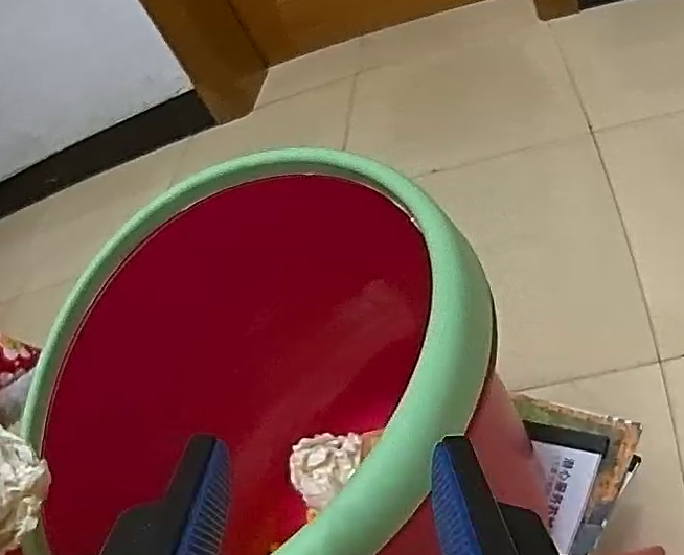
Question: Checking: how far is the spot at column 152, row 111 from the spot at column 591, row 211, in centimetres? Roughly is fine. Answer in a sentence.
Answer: Measured in 3D, the distance from the spot at column 152, row 111 to the spot at column 591, row 211 is 125cm.

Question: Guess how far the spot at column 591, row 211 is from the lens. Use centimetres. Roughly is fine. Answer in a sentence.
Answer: The spot at column 591, row 211 appears at a camera distance of 95cm.

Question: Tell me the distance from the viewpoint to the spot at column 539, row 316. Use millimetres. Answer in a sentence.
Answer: The spot at column 539, row 316 appears at a camera distance of 869mm.

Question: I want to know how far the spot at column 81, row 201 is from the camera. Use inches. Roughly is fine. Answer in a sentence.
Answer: The spot at column 81, row 201 lies at roughly 71in from the camera.

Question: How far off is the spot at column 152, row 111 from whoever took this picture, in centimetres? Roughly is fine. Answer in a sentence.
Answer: The spot at column 152, row 111 sits 172cm from the camera.

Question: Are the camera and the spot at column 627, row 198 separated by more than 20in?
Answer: yes

